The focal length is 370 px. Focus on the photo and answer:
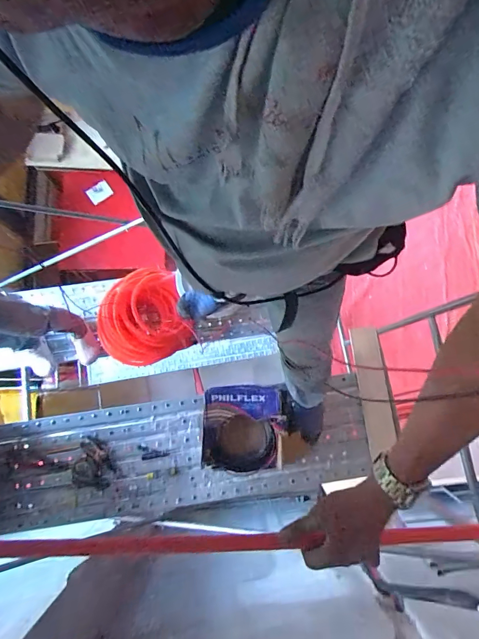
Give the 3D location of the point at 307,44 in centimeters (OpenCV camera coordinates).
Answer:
(2.8, -11.4, 15.4)

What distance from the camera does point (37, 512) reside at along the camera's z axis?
4.340 feet

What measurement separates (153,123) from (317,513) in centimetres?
47.6

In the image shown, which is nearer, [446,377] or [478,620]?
[446,377]

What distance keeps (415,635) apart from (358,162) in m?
2.602

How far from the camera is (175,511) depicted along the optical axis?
1.351 metres

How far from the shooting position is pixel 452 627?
6.382 ft

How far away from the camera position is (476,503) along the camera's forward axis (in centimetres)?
100.3

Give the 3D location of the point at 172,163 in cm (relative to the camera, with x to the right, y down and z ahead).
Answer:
(-5.2, -12.2, 29.0)

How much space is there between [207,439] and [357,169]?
1.163 metres

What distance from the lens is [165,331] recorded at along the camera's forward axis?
1.733 m

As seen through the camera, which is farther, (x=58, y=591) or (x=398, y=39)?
(x=58, y=591)

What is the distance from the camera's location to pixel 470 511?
1.005 metres

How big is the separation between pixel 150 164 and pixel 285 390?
1211mm

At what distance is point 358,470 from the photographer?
4.475 ft

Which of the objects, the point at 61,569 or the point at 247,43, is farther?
the point at 61,569

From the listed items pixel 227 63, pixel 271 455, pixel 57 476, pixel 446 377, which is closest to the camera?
pixel 227 63

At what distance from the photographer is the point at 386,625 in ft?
6.776

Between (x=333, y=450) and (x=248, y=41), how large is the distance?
4.611 feet

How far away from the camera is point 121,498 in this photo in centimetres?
137.0

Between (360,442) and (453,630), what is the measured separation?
1435 mm

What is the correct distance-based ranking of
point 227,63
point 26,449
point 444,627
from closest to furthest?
point 227,63 < point 26,449 < point 444,627

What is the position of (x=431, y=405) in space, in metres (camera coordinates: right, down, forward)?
(0.200, 0.089, 0.388)
